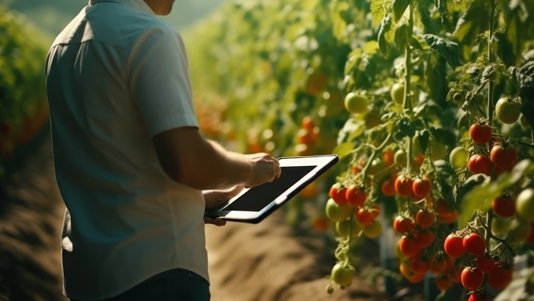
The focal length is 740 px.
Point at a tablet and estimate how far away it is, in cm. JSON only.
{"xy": [274, 190], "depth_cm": 143.9}
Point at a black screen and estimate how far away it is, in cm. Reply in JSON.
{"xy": [268, 190], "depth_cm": 145.0}
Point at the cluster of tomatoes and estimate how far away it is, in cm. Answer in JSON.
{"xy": [424, 240], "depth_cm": 166.8}
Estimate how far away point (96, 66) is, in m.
1.280
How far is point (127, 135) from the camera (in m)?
1.297
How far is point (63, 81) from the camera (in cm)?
132.8
